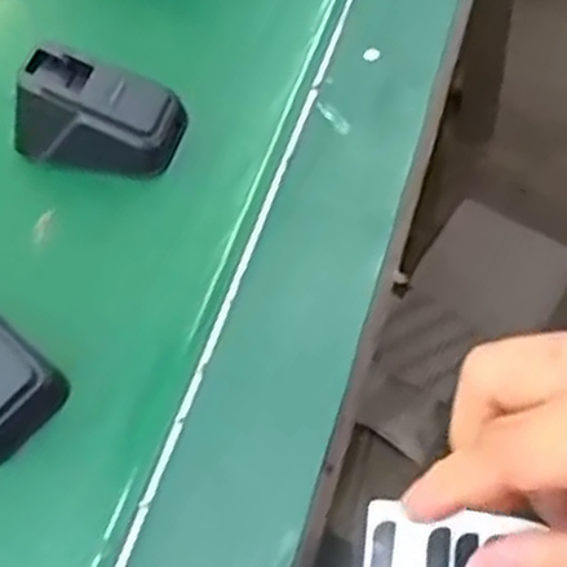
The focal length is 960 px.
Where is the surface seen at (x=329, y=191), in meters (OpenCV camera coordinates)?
(0.019, -0.038, 0.394)

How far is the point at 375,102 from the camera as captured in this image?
0.42 metres

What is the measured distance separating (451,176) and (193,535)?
38.93 inches

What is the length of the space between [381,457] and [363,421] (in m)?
0.05

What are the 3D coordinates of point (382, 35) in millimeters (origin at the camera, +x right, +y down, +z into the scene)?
(47, -116, 436)

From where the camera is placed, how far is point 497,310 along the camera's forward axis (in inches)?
45.20

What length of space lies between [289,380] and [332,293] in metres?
0.04

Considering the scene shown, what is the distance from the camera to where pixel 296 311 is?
14.57 inches

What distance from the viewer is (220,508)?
0.33m

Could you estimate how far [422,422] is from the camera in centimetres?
110.3

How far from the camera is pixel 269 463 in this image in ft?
1.11

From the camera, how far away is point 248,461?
13.33 inches

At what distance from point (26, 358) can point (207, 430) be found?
0.07 m

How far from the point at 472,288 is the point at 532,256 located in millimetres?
90

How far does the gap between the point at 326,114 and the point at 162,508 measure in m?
0.18

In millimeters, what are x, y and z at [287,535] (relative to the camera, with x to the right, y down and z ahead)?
(2, 80, 319)

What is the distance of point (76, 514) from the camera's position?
0.37 metres

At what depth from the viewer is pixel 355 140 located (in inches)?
15.96
